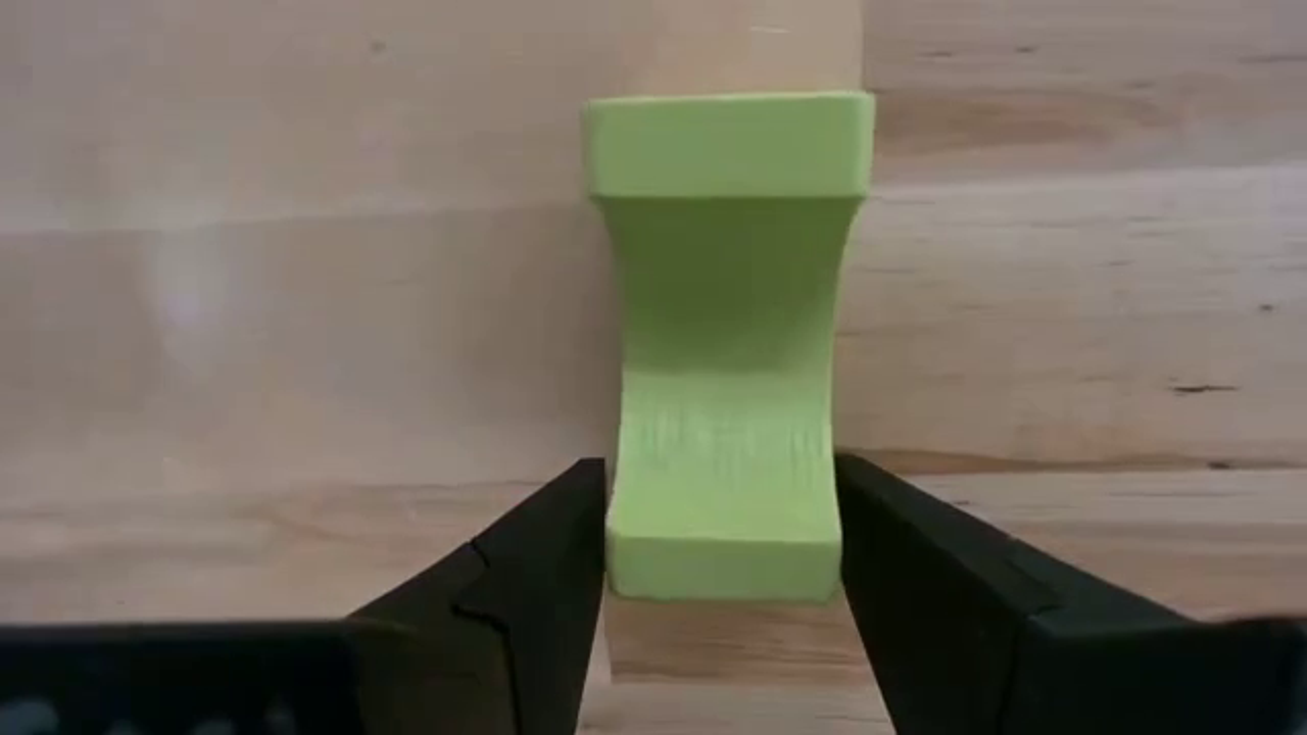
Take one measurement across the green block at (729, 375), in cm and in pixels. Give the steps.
Actual size ≈ 6.0 cm
Endpoints: (729, 96), (729, 599)
Size in the image = 599 - 96 = 503 px
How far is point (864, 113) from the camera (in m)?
0.070
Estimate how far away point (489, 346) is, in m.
0.106
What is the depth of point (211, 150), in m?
0.099
